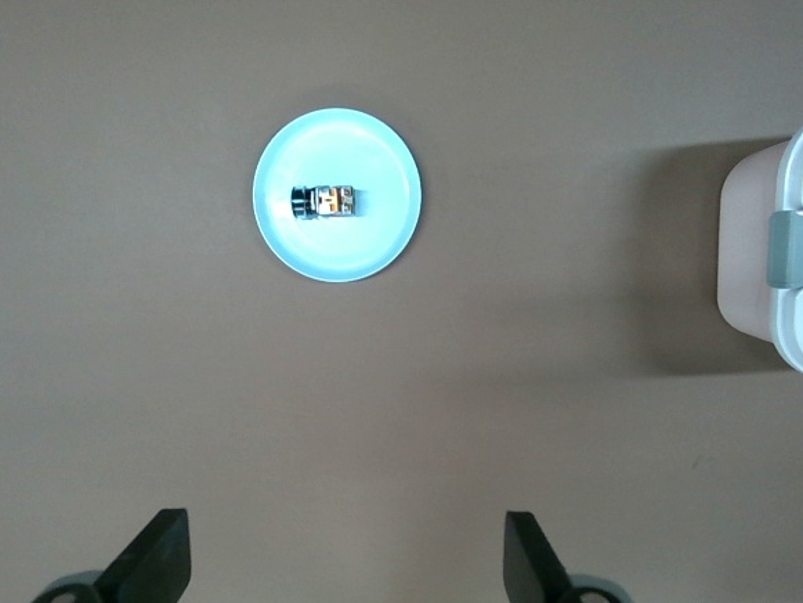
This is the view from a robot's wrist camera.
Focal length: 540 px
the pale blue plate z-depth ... 0.584 meters
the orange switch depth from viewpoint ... 0.582 meters
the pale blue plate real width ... 0.186 meters
